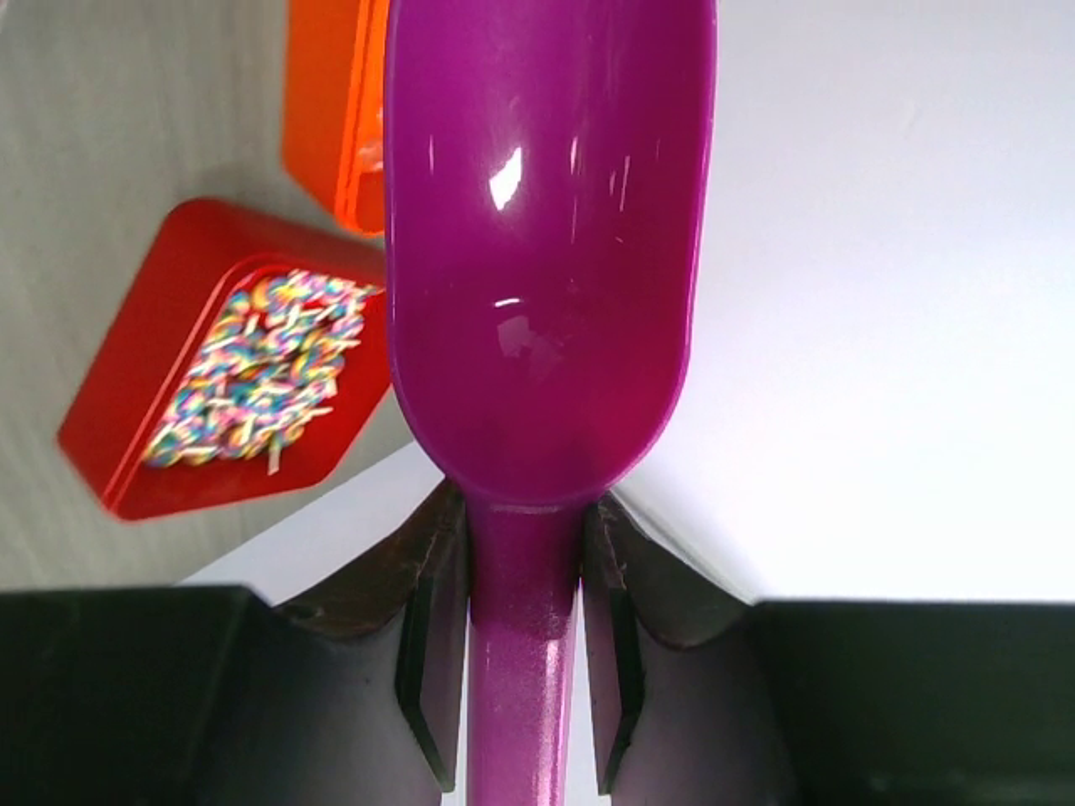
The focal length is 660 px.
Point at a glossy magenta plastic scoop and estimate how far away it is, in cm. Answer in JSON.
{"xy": [546, 143], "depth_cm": 11.3}
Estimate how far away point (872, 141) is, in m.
0.49
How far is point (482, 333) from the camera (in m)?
0.12
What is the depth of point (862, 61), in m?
0.47
